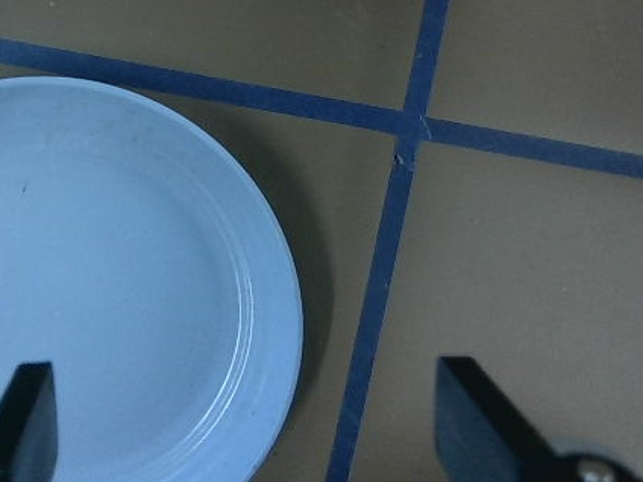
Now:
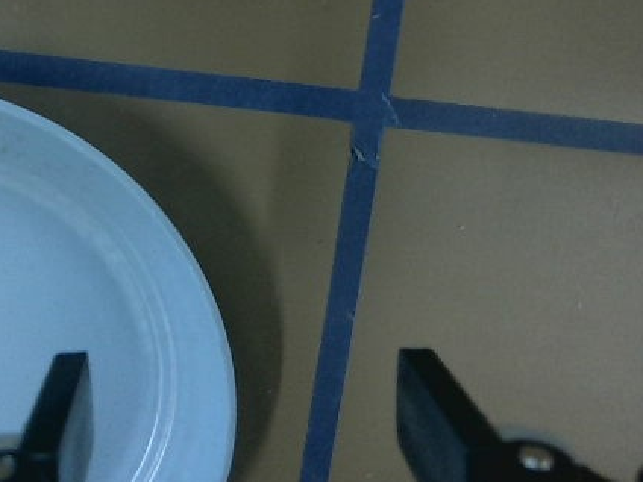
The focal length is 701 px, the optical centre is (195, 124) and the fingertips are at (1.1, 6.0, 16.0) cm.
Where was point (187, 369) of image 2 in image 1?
[262, 318]
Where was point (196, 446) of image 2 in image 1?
[264, 378]
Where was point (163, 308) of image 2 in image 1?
[246, 268]
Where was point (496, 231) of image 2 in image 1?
[501, 226]
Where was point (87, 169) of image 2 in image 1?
[201, 156]
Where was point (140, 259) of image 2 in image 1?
[232, 229]
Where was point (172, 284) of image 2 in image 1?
[256, 248]
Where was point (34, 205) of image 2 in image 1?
[152, 182]
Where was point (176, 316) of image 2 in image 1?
[257, 275]
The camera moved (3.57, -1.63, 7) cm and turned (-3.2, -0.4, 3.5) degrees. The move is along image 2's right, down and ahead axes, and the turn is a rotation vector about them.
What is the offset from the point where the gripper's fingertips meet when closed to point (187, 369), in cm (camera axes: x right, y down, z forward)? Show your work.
In image 1: (262, 318)
Lens distortion: small
Without the rotation = (262, 318) rotated by (3.2, 0.4, -3.5) degrees = (276, 272)
Disparity in y = 272 − 369 = -97 px
Pixels from centre = 272 − 124 = 148 px
Depth = (focal length × move down − pixels from centre × move ahead) ÷ disparity = (701 × (-1.63) − 148 × 7) ÷ (-97) = (-1142.63 − 1036) ÷ (-97) = -2178.63 ÷ (-97) = 22.5 cm
Right of the camera = (x − centre x) × depth ÷ focal length = (187 − 195) × 22.5 ÷ 701 = -0.3 cm
Down from the camera = (y − centre y) × depth ÷ focal length = (369 − 124) × 22.5 ÷ 701 = 7.9 cm
From the fingertips = (right, down, depth) − fingertips = (-0.3, 7.9, 22.5) − (1.1, 6.0, 16.0) = (-1.4, 1.9, 6.5) cm
Would the fingertips close on that exact spot? no
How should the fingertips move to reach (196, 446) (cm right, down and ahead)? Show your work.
In image 1: (264, 378)
Lens distortion: small
Without the rotation = (264, 378) rotated by (3.2, 0.4, -3.5) degrees = (282, 330)
Disparity in y = 330 − 446 = -116 px
Pixels from centre = 330 − 124 = 206 px
Depth = (focal length × move down − pixels from centre × move ahead) ÷ disparity = (701 × (-1.63) − 206 × 7) ÷ (-116) = (-1142.63 − 1442) ÷ (-116) = -2584.63 ÷ (-116) = 22.3 cm
Right of the camera = (x − centre x) × depth ÷ focal length = (196 − 195) × 22.3 ÷ 701 = 0.0 cm
Down from the camera = (y − centre y) × depth ÷ focal length = (446 − 124) × 22.3 ÷ 701 = 10.2 cm
From the fingertips = (right, down, depth) − fingertips = (0.0, 10.2, 22.3) − (1.1, 6.0, 16.0) = (-1.1, 4.2, 6.3) cm
Would the fingertips close on that exact spot? no
